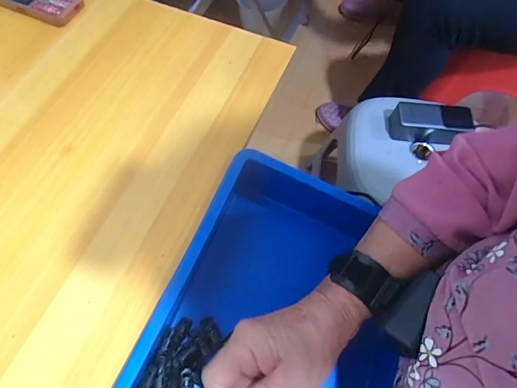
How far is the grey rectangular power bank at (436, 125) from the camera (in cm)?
66.4
